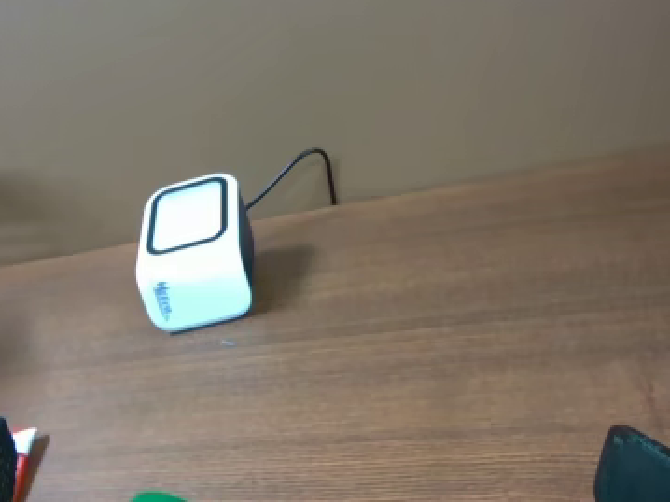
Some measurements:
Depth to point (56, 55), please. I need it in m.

0.595 meters or so.

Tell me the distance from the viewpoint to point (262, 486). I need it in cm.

I'd estimate 33.5 centimeters.

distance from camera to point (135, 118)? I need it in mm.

Somewhere near 621 millimeters.

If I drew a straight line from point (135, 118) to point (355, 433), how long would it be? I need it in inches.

They're about 16.7 inches apart.

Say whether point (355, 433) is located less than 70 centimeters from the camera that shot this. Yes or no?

Yes.

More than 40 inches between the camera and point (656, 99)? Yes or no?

No.

